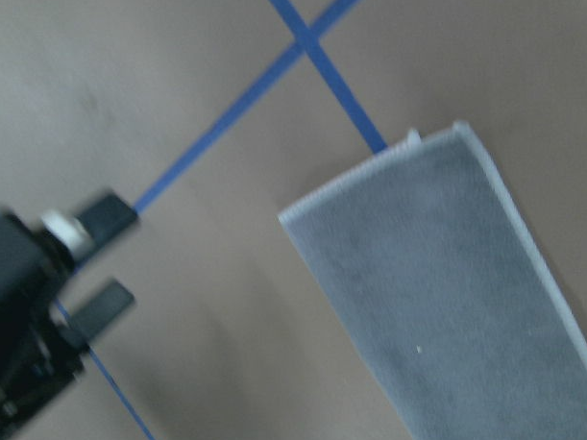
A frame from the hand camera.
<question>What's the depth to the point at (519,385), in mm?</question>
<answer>277 millimetres</answer>
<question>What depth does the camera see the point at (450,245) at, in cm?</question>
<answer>26.8 centimetres</answer>
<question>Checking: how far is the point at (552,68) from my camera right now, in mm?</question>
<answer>219 millimetres</answer>
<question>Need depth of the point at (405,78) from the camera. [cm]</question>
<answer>25.1 centimetres</answer>
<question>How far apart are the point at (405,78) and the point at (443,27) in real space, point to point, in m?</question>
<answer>0.031 metres</answer>
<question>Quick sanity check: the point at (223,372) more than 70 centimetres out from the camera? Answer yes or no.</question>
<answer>No</answer>
